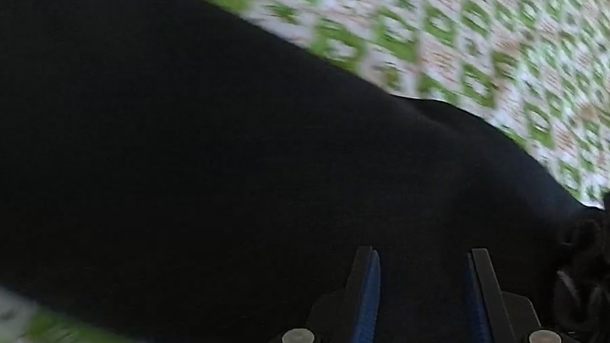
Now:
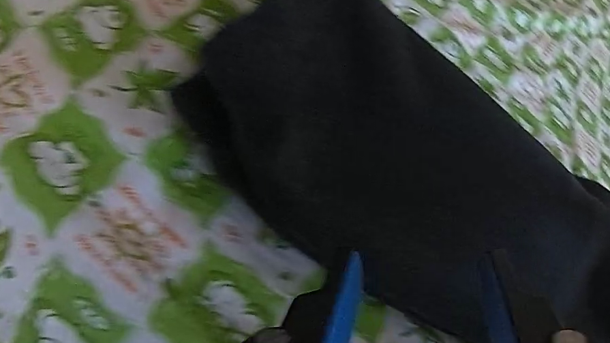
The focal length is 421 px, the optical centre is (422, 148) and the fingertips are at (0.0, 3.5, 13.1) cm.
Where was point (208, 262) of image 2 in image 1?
out of view
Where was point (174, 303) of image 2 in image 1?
out of view
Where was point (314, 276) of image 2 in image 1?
[36, 311]
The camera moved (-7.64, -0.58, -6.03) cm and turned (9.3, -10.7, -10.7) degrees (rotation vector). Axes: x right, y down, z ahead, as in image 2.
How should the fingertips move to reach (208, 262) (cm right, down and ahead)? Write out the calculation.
In image 1: out of view, so can't triangulate
Estimated depth ≈ 13.4 cm
Right of the camera ≈ -7.7 cm
Down from the camera ≈ 4.1 cm
From the fingertips = (right, down, depth) − fingertips = (-7.7, 4.1, 13.4) − (0.0, 3.5, 13.1) = (-7.7, 0.6, 0.3) cm
Between the fingers? no
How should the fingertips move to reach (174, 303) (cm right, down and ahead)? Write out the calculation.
In image 1: out of view, so can't triangulate
Estimated depth ≈ 11.8 cm
Right of the camera ≈ -8.4 cm
Down from the camera ≈ 5.2 cm
From the fingertips = (right, down, depth) − fingertips = (-8.4, 5.2, 11.8) − (0.0, 3.5, 13.1) = (-8.4, 1.7, -1.3) cm
Between the fingers? no
